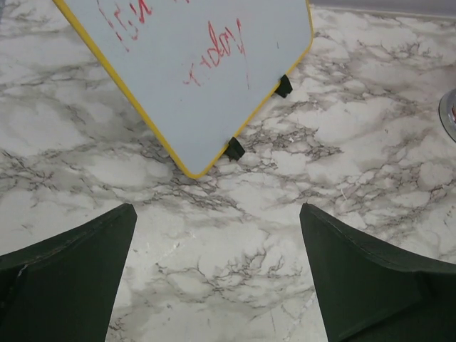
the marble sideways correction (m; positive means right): 0.225
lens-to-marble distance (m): 0.477
